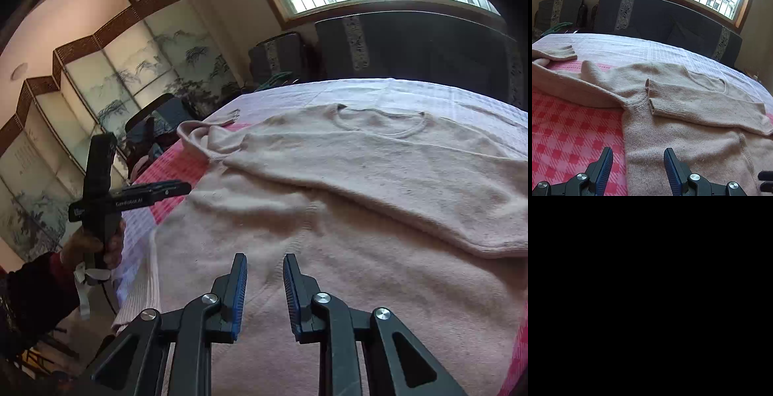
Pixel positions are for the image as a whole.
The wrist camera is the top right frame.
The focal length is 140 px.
the sweater seen at (692, 149) depth (inches): 7
camera depth of the checked cloth seen at (537, 125) (inches): 6
more remote of pixel (659, 26) and pixel (673, 52): pixel (659, 26)
closer to camera (pixel (594, 54) vs pixel (645, 28)): pixel (594, 54)
